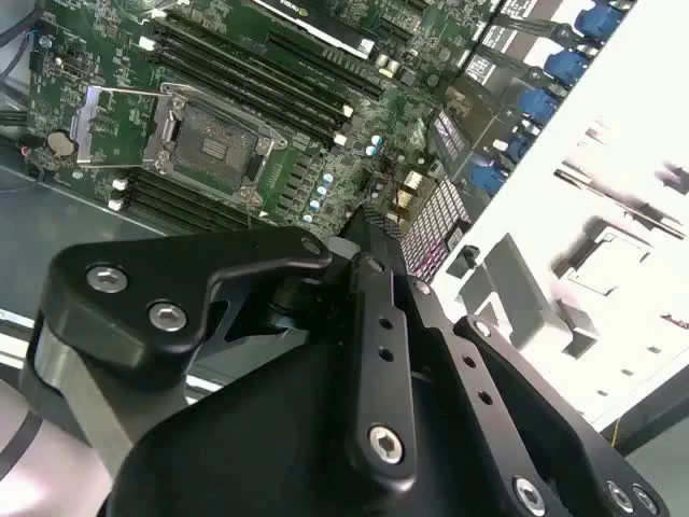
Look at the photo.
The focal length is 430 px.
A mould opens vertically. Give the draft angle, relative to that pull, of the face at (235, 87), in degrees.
88°
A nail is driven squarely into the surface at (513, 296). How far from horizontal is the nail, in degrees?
9°
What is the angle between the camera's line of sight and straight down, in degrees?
33°
